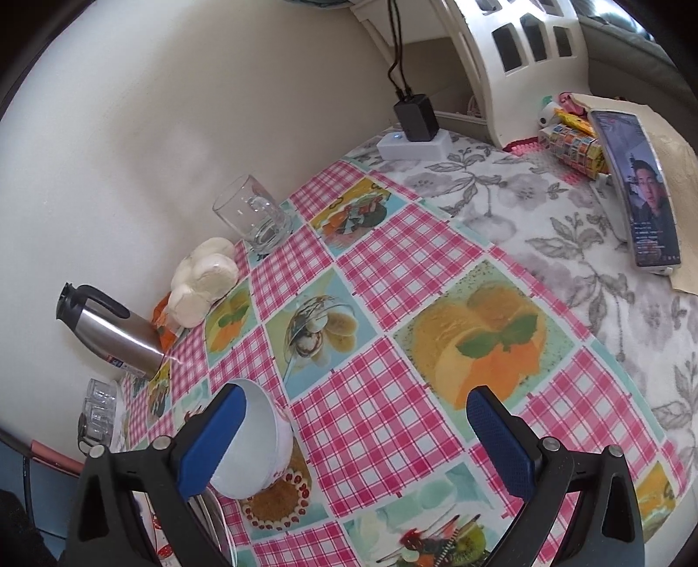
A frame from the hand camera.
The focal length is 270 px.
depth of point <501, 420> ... 7.6 centimetres
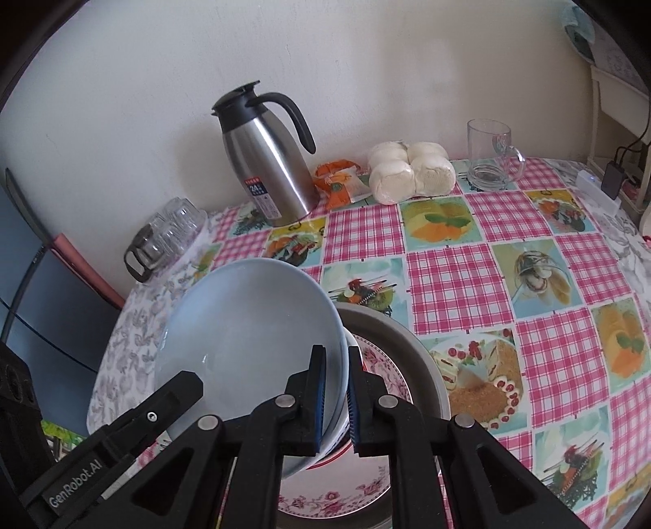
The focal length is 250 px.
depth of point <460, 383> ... 21.7 centimetres
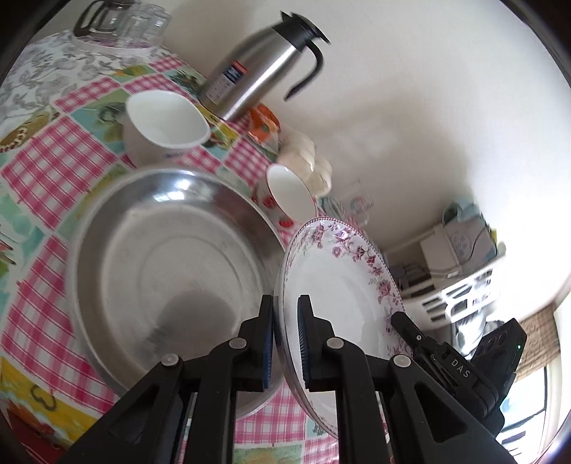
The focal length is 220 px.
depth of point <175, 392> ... 5.3 centimetres
